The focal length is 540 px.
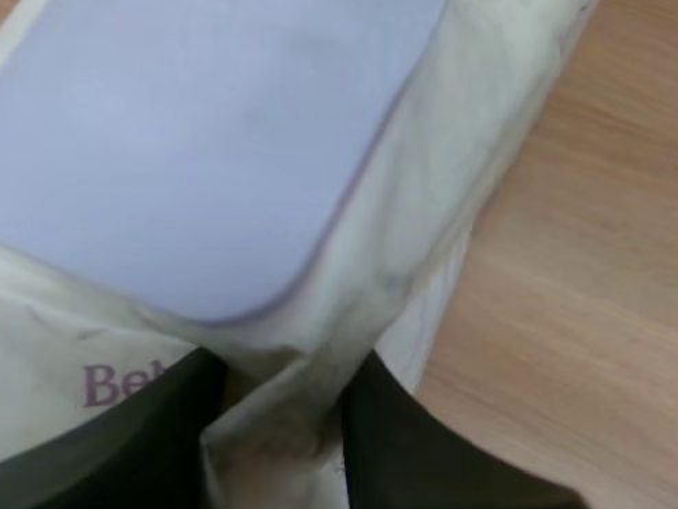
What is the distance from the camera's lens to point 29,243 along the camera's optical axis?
13.3cm

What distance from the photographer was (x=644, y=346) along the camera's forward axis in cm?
14.1

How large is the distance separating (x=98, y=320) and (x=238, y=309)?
39mm

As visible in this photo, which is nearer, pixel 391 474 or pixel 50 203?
pixel 391 474

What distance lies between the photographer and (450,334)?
14.3cm

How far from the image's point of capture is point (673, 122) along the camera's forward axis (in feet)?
0.56

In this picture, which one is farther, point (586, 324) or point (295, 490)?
point (586, 324)

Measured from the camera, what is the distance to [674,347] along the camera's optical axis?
5.54 inches

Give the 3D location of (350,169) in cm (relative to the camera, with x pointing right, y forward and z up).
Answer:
(0.3, 12.4, 2.0)

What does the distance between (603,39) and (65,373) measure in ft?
0.64

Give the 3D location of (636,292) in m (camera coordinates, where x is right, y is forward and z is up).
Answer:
(0.083, 0.147, -0.011)

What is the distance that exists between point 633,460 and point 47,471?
130mm

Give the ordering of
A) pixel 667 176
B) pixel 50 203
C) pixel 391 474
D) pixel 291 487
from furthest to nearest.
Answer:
pixel 667 176 > pixel 50 203 > pixel 291 487 > pixel 391 474

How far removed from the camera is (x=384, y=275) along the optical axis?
12.6cm

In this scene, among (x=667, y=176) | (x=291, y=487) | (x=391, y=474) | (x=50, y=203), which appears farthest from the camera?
(x=667, y=176)

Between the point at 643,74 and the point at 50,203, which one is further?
the point at 643,74

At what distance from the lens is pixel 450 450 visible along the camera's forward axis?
67mm

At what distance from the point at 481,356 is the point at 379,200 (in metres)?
0.05

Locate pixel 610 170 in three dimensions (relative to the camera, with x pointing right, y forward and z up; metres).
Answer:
(0.084, 0.163, 0.026)

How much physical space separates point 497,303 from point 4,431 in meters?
0.13

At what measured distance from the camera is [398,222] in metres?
0.13

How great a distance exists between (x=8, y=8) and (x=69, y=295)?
12.8 centimetres

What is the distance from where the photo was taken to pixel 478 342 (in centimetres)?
14.2
